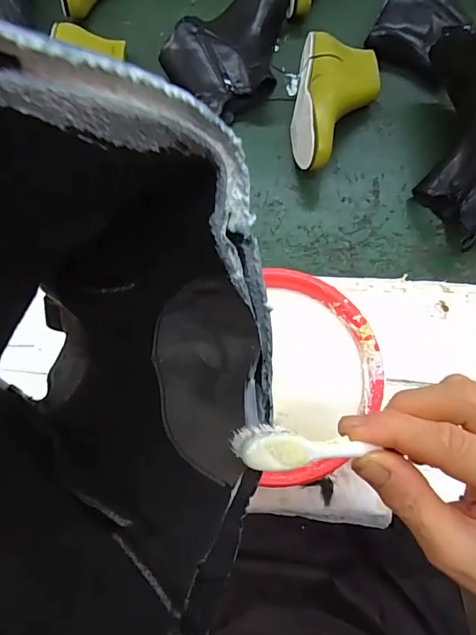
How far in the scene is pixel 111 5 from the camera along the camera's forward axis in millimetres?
732

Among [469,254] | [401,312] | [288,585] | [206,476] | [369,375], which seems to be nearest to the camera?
[206,476]

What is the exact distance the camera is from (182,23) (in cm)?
61.7

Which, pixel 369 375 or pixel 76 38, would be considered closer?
pixel 369 375

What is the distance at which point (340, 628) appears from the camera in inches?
15.97

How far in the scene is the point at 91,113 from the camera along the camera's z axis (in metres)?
0.077

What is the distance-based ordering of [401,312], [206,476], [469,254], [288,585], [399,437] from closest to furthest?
[206,476]
[399,437]
[288,585]
[401,312]
[469,254]

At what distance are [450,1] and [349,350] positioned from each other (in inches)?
22.93

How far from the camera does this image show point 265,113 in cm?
63.7

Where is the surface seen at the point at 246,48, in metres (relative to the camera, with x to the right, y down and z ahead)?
(0.013, -0.386, 0.620)

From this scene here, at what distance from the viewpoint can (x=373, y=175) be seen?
23.03 inches

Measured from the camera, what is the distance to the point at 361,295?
485 mm

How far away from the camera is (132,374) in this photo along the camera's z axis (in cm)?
21.5

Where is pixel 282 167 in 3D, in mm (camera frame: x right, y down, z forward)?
(61, -207, 598)

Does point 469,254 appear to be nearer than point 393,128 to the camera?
Yes

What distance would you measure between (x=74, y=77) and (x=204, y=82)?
61.1 cm

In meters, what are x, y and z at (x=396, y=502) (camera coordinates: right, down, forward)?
(0.072, 0.084, 0.196)

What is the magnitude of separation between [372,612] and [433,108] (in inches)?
25.52

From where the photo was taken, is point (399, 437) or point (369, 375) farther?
point (369, 375)

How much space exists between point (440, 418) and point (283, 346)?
233 mm

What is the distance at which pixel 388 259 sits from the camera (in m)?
0.536

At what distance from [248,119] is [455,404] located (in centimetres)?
55.6

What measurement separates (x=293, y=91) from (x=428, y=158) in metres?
0.220
